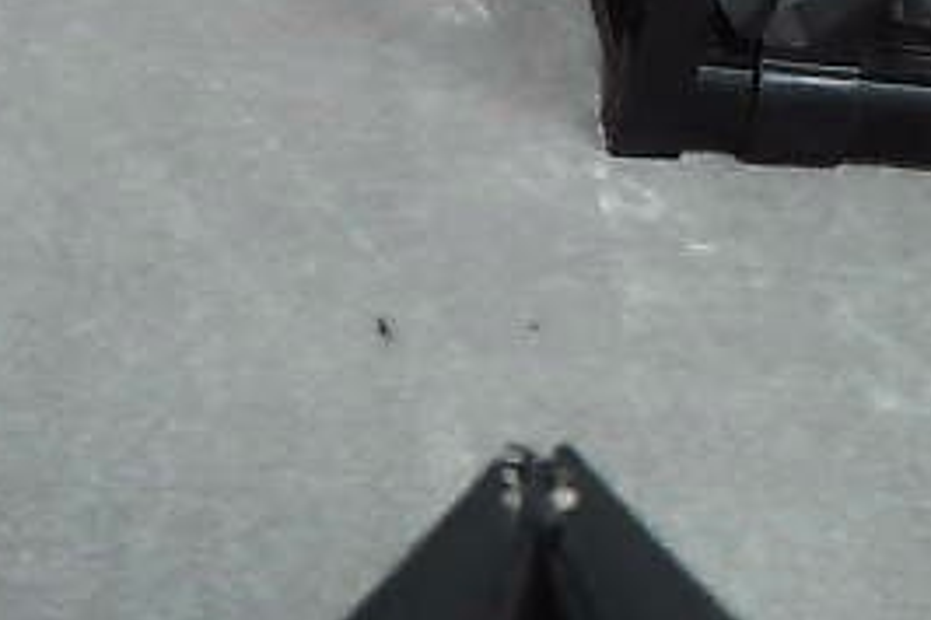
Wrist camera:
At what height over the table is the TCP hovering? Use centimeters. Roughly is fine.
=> 10
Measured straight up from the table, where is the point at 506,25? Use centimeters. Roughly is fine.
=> 0
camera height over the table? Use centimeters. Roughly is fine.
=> 20
